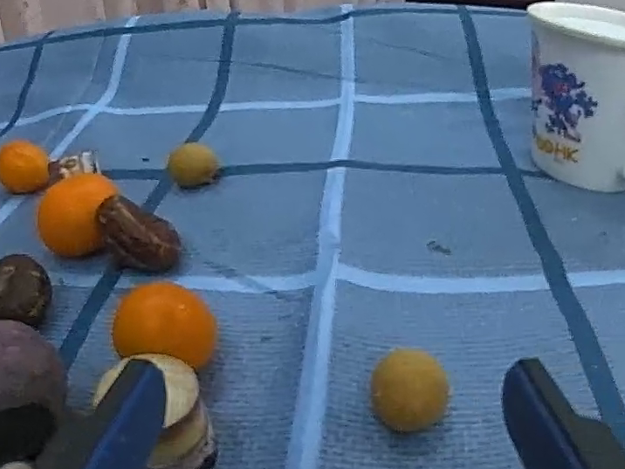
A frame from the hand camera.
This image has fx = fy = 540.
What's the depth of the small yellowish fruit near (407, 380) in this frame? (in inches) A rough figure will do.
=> approximately 6 inches
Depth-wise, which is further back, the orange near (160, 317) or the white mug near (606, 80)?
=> the white mug
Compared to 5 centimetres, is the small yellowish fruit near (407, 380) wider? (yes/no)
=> no
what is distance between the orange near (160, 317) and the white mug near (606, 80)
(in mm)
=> approximately 242 millimetres
